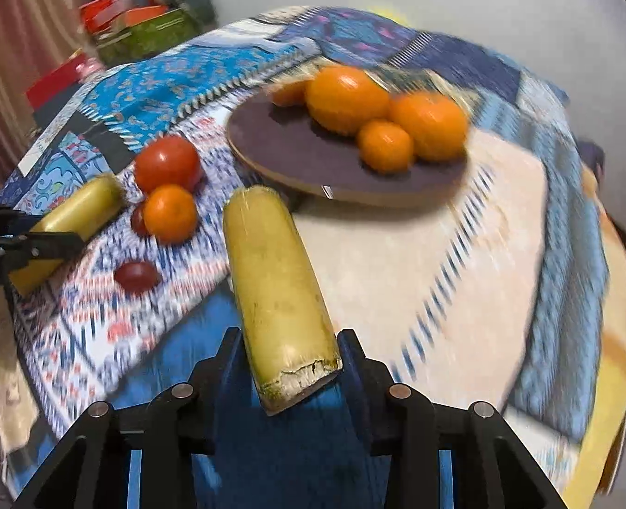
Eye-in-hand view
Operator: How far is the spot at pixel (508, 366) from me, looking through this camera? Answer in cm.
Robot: About 12.4 cm
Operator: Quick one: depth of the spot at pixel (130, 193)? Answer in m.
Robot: About 0.189 m
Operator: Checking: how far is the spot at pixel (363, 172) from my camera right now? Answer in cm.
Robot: About 19.0 cm
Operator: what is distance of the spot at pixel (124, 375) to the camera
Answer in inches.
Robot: About 4.3 in
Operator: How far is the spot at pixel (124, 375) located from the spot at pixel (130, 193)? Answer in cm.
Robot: About 14.4 cm
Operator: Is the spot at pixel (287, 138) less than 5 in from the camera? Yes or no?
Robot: No
